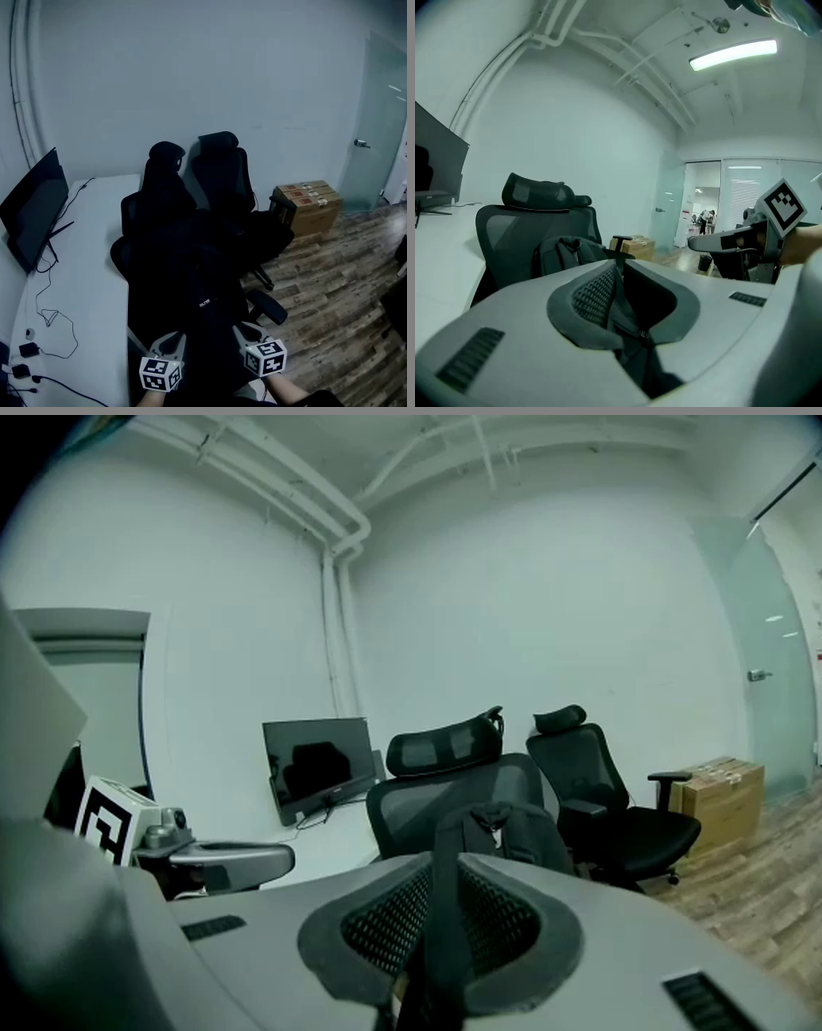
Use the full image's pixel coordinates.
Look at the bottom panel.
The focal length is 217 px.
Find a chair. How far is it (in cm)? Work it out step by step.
Pixel: (440, 752)
Edge pixels: (369, 808), (526, 755)
Apparent span = √((526 − 369)² + (808 − 755)²) = 166 px
Real span ≈ 53.4 cm
Depth = focal length × real span ÷ apparent span = 217 × 53.4 ÷ 166 = 69.8 cm
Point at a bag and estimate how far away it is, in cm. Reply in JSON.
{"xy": [512, 833], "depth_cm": 48.4}
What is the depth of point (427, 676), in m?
1.584
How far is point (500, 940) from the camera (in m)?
0.069
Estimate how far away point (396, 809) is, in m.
0.647
